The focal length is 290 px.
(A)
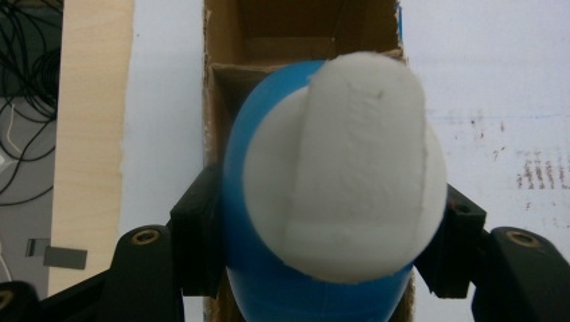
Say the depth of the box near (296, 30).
295mm
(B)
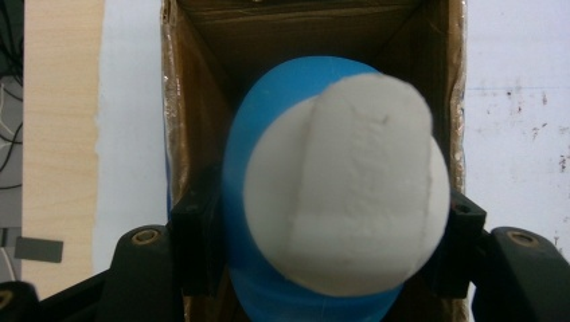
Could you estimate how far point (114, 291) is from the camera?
52mm
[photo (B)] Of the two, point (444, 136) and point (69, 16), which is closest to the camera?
point (444, 136)
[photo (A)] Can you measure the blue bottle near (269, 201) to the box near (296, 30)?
269mm
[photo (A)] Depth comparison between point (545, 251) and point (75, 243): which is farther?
point (75, 243)
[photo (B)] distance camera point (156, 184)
270mm
